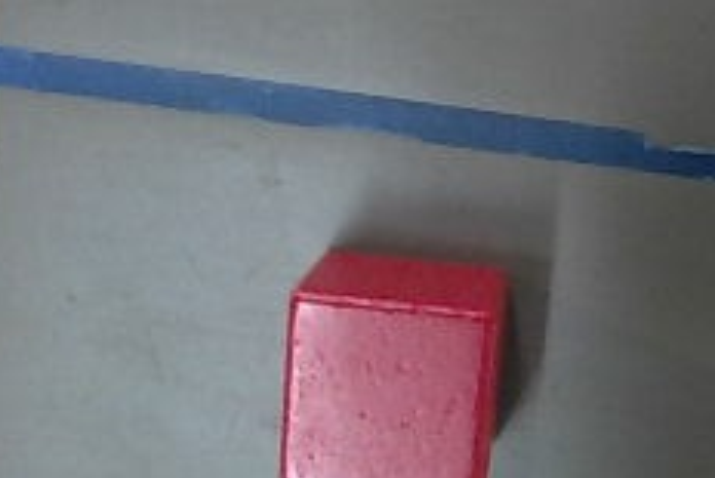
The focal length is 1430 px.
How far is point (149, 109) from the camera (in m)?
0.367
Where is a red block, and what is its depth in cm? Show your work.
Pixel: (392, 337)
Edge pixels: (287, 367), (496, 389)
Size in pixels = √((496 − 287)² + (389 − 367)²) = 210 px
Actual size ≈ 4.9 cm
Depth = focal length × actual size / size in pixels = 1430 × 4.9 / 210 = 33.4 cm
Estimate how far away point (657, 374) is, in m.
0.376
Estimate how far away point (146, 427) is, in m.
0.387
